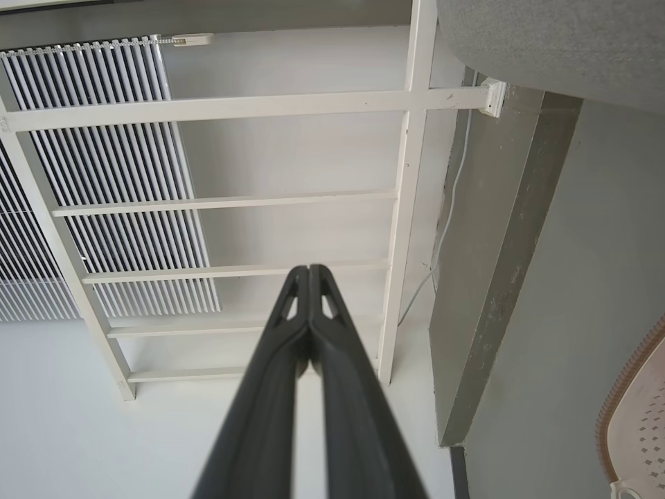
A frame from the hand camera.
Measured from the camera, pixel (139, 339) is 42.1 inches away.
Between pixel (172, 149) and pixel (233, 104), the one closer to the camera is pixel (233, 104).
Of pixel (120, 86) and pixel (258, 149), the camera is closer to pixel (120, 86).
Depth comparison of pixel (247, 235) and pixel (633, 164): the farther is pixel (247, 235).
